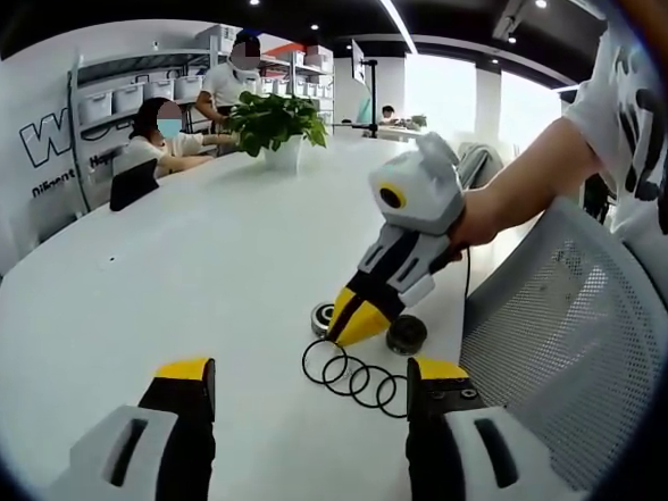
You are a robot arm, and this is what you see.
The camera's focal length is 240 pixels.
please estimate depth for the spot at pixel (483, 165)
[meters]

0.677 m

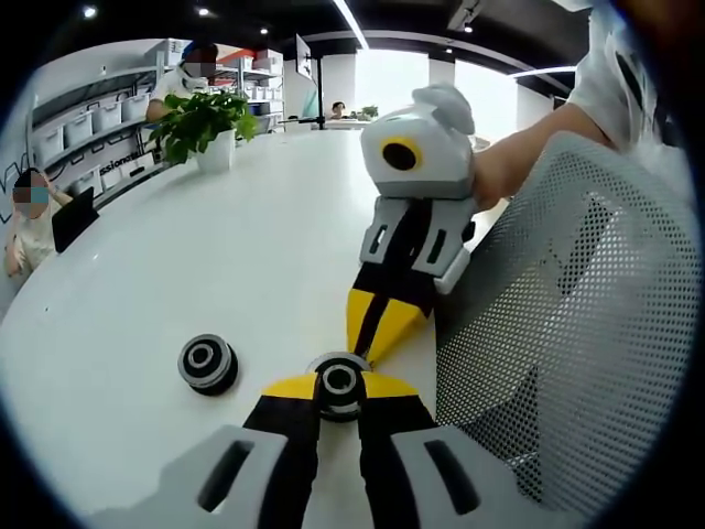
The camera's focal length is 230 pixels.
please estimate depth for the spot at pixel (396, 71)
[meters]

3.581 m

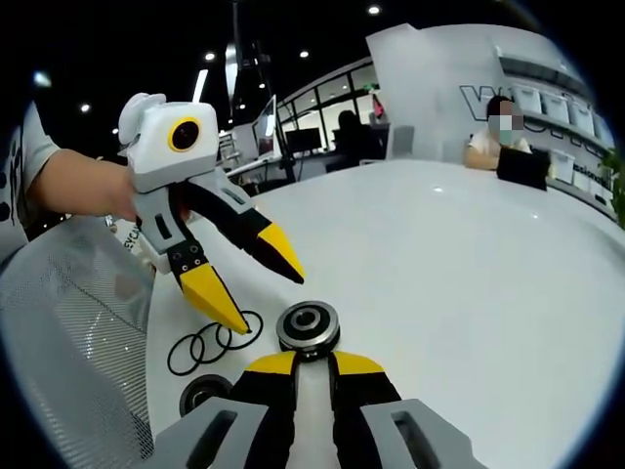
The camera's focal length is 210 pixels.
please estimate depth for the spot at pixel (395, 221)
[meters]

0.291 m

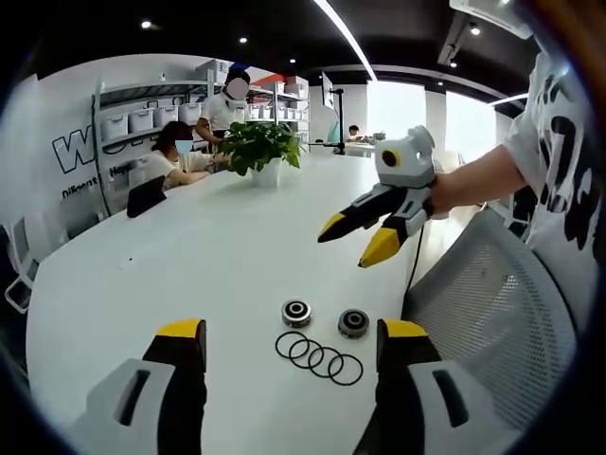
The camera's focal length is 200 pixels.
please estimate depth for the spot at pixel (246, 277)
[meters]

0.355 m

